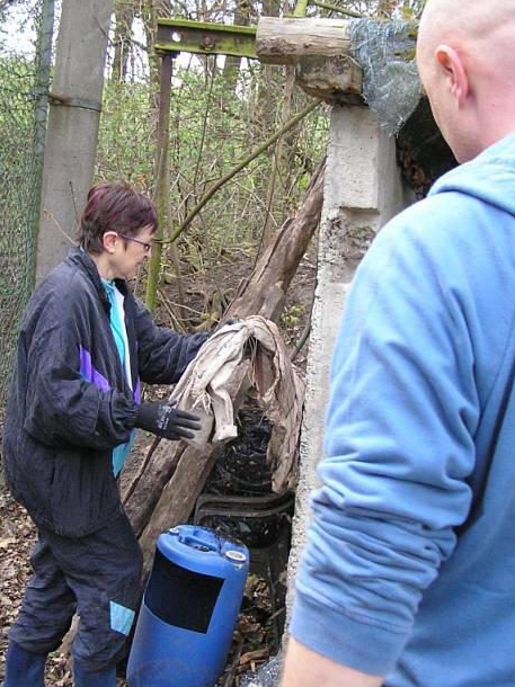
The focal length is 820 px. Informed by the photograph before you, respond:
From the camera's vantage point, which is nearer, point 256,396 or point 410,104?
point 410,104

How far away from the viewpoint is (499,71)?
1.12 meters

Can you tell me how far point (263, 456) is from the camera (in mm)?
4094

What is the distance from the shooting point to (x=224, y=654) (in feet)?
11.8

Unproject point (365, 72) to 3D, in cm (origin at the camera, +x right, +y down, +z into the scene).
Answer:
(38, -95, 288)

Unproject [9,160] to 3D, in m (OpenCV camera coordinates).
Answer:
(-1.36, -1.00, 4.50)

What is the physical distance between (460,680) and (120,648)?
99.7 inches

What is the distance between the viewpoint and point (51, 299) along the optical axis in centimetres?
302

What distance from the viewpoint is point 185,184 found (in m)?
6.47

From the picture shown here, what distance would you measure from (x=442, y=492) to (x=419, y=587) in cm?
12

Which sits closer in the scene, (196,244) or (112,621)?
(112,621)

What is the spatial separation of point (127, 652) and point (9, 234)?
2.35 meters

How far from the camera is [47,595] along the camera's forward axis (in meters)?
3.36

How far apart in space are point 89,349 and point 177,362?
570 millimetres

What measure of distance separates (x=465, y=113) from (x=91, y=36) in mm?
3968

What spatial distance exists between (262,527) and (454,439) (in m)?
3.03

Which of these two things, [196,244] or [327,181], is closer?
[327,181]

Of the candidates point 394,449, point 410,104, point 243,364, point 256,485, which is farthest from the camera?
point 256,485

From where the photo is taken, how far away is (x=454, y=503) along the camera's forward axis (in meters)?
1.01

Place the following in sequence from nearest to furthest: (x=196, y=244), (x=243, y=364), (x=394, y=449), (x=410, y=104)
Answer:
(x=394, y=449) → (x=410, y=104) → (x=243, y=364) → (x=196, y=244)

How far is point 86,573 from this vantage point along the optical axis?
3271 millimetres

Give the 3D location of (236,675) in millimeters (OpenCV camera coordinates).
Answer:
(-98, 1511, 3710)

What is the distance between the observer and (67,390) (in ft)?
9.57
